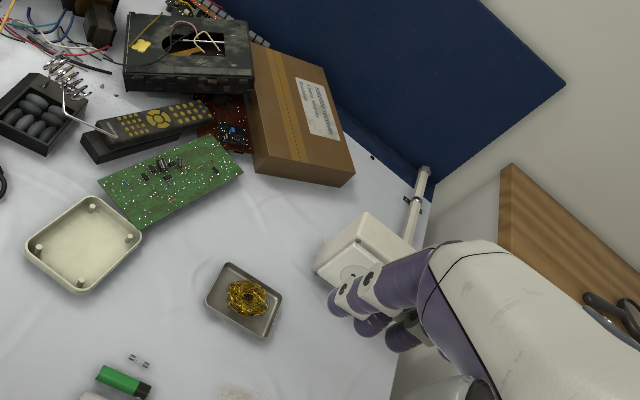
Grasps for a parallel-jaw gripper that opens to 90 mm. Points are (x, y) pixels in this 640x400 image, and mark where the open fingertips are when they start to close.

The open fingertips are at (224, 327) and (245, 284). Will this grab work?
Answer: No

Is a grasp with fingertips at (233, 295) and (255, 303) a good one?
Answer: No

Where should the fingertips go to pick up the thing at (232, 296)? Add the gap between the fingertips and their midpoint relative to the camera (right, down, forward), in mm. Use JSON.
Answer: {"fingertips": [[224, 279], [262, 325]], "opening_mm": 70, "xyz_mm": [-90, 120, 544]}

